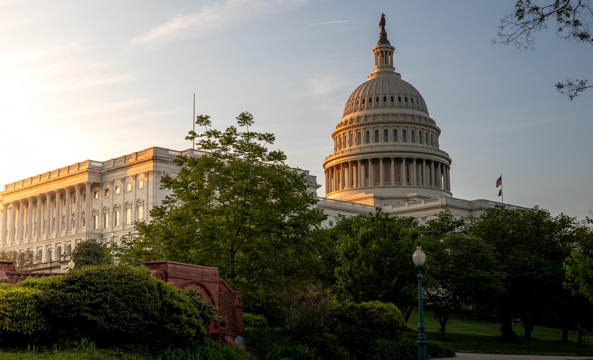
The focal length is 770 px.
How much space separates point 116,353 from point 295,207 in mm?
17779

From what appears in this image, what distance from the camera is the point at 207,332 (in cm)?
2700

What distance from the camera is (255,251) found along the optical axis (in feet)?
125

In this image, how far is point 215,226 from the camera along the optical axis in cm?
3756

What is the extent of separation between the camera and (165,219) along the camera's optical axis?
41156mm

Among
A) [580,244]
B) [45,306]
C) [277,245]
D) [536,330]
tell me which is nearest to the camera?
[45,306]

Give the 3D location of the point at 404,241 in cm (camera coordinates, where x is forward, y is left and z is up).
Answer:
(4841, -682, -385)

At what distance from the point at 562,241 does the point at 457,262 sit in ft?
40.7

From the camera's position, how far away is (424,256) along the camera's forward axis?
31.2m

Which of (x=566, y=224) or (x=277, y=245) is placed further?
(x=566, y=224)

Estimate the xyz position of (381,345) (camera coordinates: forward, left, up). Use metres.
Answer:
(34.53, -3.84, -7.43)

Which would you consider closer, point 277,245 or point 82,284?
point 82,284

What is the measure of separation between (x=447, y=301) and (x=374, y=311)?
24.8 meters

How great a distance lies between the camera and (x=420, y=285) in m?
31.0

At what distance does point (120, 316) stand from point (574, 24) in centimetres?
1557

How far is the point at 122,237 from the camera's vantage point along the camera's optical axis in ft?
241

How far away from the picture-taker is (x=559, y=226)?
6750cm

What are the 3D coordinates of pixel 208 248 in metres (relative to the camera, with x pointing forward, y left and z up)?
(37.50, 4.30, -3.35)

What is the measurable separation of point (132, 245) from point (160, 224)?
1625cm

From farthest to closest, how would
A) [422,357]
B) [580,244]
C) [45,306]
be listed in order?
1. [580,244]
2. [422,357]
3. [45,306]

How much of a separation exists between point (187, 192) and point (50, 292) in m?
17.1

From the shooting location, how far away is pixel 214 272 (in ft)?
97.2

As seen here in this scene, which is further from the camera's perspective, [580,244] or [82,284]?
[580,244]
